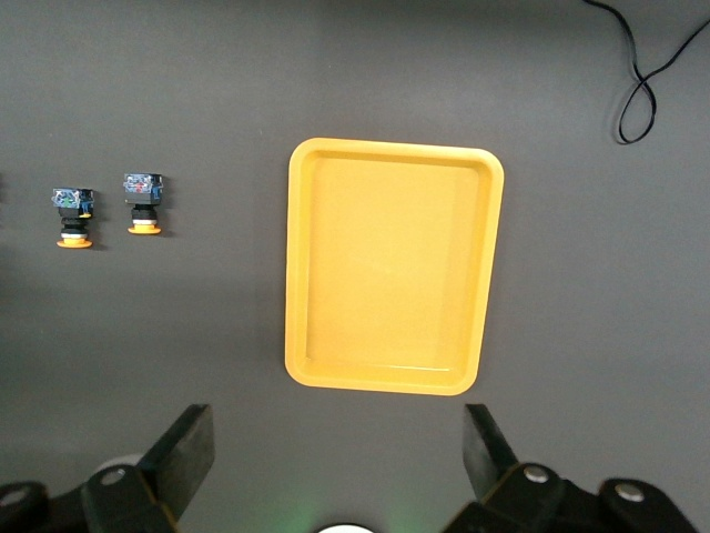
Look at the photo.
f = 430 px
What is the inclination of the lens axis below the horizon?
77 degrees.
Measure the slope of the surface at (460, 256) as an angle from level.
1 degree.
